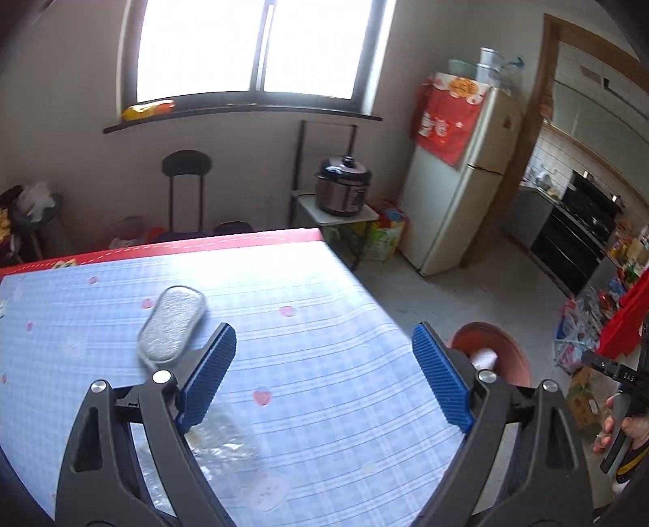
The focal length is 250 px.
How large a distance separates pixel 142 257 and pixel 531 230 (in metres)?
3.48

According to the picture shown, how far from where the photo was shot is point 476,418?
0.165ft

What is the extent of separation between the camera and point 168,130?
0.89 meters

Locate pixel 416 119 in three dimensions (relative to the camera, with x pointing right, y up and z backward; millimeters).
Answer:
(603, 933, -1392)

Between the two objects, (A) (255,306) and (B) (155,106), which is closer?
(A) (255,306)

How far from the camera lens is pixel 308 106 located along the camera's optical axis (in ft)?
4.20

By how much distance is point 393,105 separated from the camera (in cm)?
135.0

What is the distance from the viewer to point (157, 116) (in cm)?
80.1

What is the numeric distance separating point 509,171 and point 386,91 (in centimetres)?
102.2

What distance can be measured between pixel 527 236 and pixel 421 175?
206.8cm

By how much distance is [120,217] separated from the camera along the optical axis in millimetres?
995

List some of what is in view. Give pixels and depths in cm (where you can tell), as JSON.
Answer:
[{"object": "crumpled clear plastic wrapper", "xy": [225, 439]}, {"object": "table", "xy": [333, 307], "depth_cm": 43.8}]

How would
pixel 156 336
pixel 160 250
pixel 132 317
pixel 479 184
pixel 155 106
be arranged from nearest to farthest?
pixel 156 336 < pixel 132 317 < pixel 160 250 < pixel 155 106 < pixel 479 184

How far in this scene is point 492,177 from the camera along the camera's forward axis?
1284mm

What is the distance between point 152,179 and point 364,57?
1.43m

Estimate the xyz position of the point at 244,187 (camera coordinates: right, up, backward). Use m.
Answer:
(-0.450, 0.405, -1.313)

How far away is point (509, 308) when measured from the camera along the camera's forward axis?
1601 millimetres

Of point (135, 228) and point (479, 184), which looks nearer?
point (135, 228)
